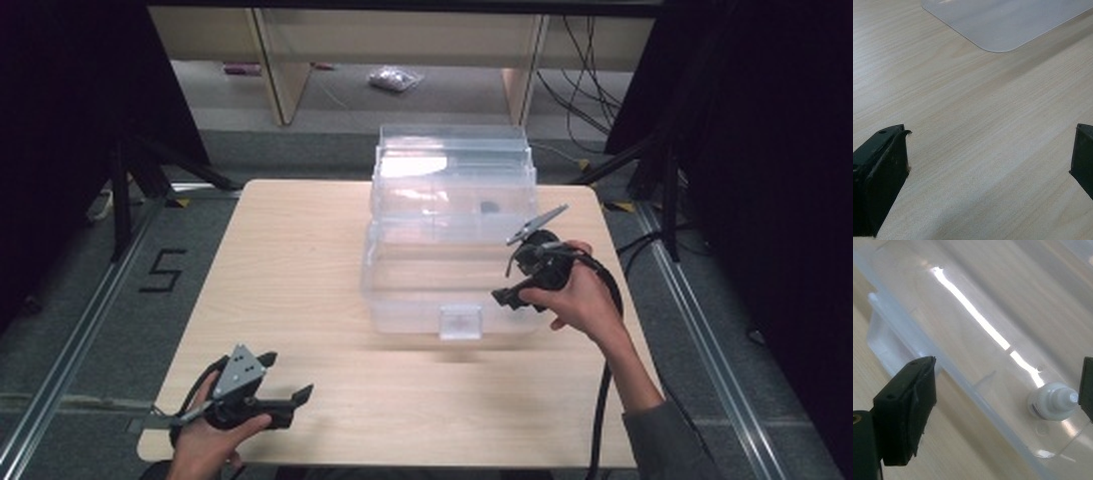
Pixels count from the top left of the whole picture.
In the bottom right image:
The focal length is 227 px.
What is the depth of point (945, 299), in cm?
25.5
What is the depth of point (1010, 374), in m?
0.24
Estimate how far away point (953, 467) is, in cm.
21.2
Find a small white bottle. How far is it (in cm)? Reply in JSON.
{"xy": [1052, 401], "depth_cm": 17.4}
